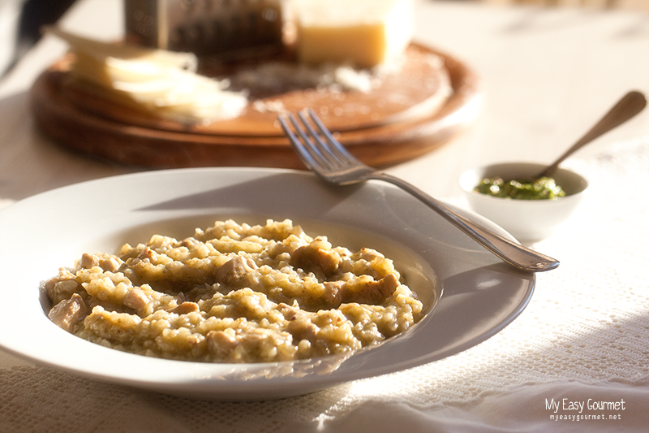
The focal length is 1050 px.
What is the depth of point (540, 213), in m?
0.611
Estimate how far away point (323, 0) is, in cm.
100.0
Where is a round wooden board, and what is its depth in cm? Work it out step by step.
Position in the image: (260, 129)
Edges: (43, 129), (474, 116)
Size in pixels = √((474 − 43)² + (129 − 116)²) = 431 px
True size ≈ 31.5 cm
Depth = focal length × true size ÷ size in pixels = 1050 × 31.5 ÷ 431 = 76.7 cm
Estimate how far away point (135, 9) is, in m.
0.900
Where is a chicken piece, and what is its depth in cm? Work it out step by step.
Position in the image: (370, 291)
Edges: (340, 298), (398, 284)
Size in pixels = √((398 − 340)² + (298 − 284)²) = 60 px
True size ≈ 2.9 cm
Depth = focal length × true size ÷ size in pixels = 1050 × 2.9 ÷ 60 = 50.8 cm
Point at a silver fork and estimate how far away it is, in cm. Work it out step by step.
Position in the image: (357, 172)
Edges: (279, 121), (554, 267)
Size in pixels = √((554 − 279)² + (267 − 121)²) = 311 px
True size ≈ 18.1 cm
Depth = focal length × true size ÷ size in pixels = 1050 × 18.1 ÷ 311 = 61.1 cm
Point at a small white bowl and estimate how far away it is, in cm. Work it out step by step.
Position in the image: (523, 210)
Edges: (463, 190), (575, 206)
Size in pixels = √((575 − 463)² + (206 − 190)²) = 113 px
True size ≈ 6.7 cm
Depth = focal length × true size ÷ size in pixels = 1050 × 6.7 ÷ 113 = 62.3 cm
